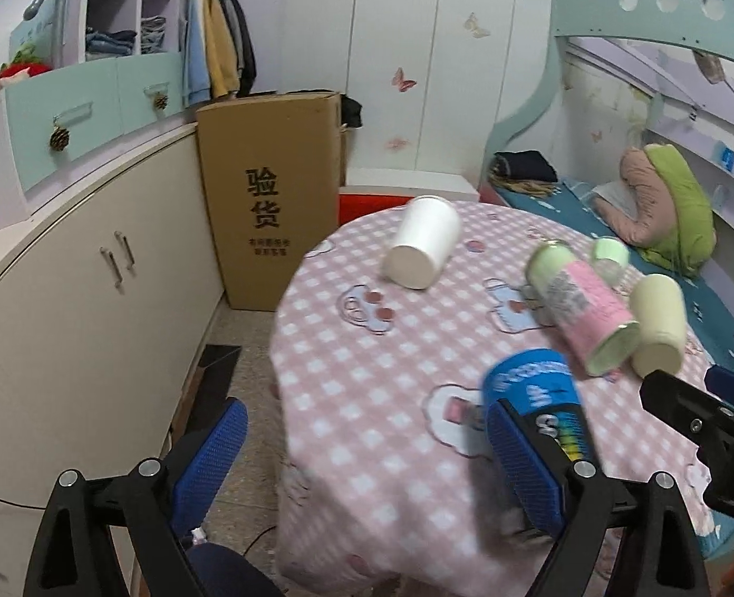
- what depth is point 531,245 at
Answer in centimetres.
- 42.2 centimetres
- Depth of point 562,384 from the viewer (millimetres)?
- 159 millimetres
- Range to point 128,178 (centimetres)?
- 57.7 centimetres
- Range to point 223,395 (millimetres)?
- 996 millimetres
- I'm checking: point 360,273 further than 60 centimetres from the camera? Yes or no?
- no
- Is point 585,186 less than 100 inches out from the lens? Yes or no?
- yes
